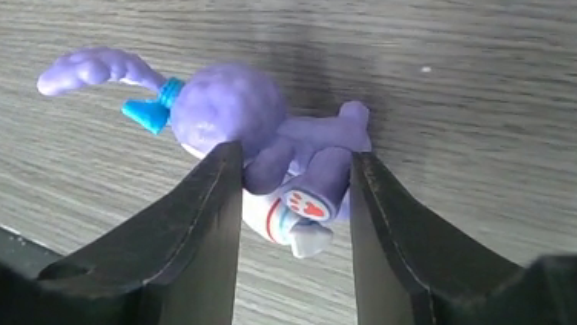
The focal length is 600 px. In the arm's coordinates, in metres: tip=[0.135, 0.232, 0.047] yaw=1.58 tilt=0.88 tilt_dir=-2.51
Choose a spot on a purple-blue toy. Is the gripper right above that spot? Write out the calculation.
Purple-blue toy: at (298, 157)
Where the gripper would land: (295, 168)
Offset right in the picture ≈ -0.004 m
Offset up in the picture ≈ 0.001 m
Picture right, in the arm's axes = (cos(yaw), sin(yaw)) = (cos(1.58), sin(1.58)) = (-0.009, 1.000)
Picture up, in the arm's axes = (-sin(yaw), cos(yaw)) = (-1.000, -0.009)
Move = offset right × picture right + offset up × picture up = -0.004 × (-0.009, 1.000) + 0.001 × (-1.000, -0.009) = (-0.001, -0.004) m
Target = tip + move = (0.135, 0.232) + (-0.001, -0.004) = (0.134, 0.228) m
Length of the move = √((-0.001)² + (-0.004)²) = 0.004 m
Lined up (within 0.02 m)? 0.004 < 0.02, so yes
